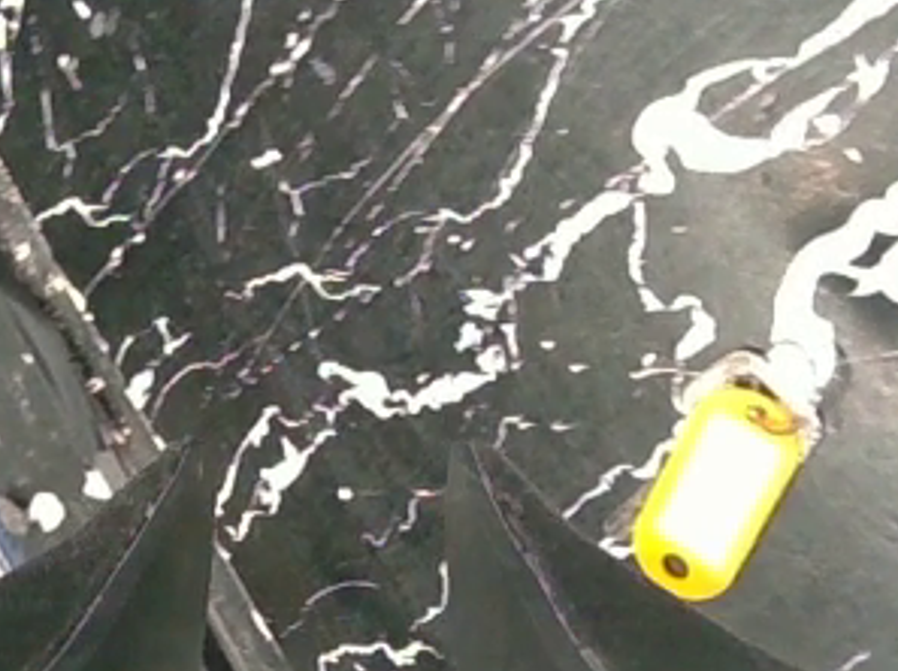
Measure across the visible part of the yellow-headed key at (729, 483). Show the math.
True span: about 2.4 cm
Endpoints: (665, 452), (779, 508)
Apparent span = sqrt((779 - 665)^2 + (508 - 452)^2) = 127 px
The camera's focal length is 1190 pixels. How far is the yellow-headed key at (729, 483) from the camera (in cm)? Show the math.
Distance = focal length * true span / apparent span = 1190 * 2.4 / 127 = 22.5 cm
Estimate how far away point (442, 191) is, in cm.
26.5
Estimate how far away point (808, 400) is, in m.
0.222
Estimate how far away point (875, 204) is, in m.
0.208
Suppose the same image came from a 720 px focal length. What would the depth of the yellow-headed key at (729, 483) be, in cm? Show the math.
Distance = focal length * true span / apparent span = 720 * 2.4 / 127 = 13.6 cm
